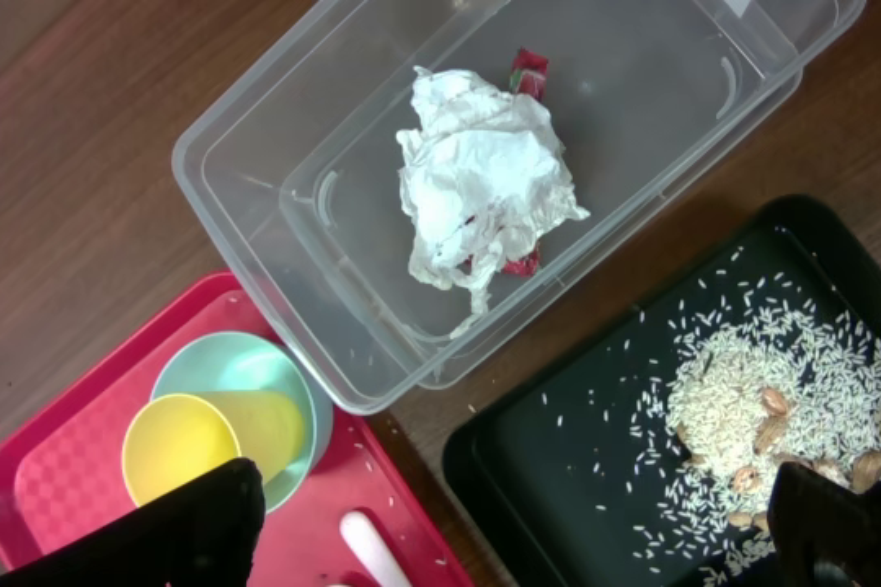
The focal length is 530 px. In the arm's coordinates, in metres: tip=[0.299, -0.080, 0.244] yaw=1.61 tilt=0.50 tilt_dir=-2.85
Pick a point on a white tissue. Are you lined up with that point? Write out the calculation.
White tissue: at (485, 173)
Spot straight below the gripper: (569, 365)
Error right in the image: about -0.047 m
Error up in the image: about 0.116 m
Image right, in the arm's axes = (cos(yaw), sin(yaw)) = (cos(1.61), sin(1.61)) = (-0.039, 0.999)
Image up, in the arm's axes = (-sin(yaw), cos(yaw)) = (-0.999, -0.039)
Move = error right * image right + error up * image up = -0.047 * (-0.039, 0.999) + 0.116 * (-0.999, -0.039) = (-0.114, -0.051) m
New position = tip + move = (0.299, -0.080) + (-0.114, -0.051) = (0.185, -0.131) m
Length of the move = sqrt((-0.114)^2 + (-0.051)^2) = 0.125 m
Lined up (within 0.02 m)? 0.125 >= 0.02, so no
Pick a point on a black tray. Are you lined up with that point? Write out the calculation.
Black tray: at (529, 489)
Spot straight below the gripper: (569, 365)
Error right in the image: about -0.026 m
Error up in the image: about -0.082 m
Image right, in the arm's axes = (cos(yaw), sin(yaw)) = (cos(1.61), sin(1.61)) = (-0.039, 0.999)
Image up, in the arm's axes = (-sin(yaw), cos(yaw)) = (-0.999, -0.039)
Move = error right * image right + error up * image up = -0.026 * (-0.039, 0.999) + (-0.082) * (-0.999, -0.039) = (0.083, -0.023) m
New position = tip + move = (0.299, -0.080) + (0.083, -0.023) = (0.382, -0.103) m
Length of the move = sqrt(0.083^2 + (-0.023)^2) = 0.086 m
Lined up (within 0.02 m)? 0.086 >= 0.02, so no
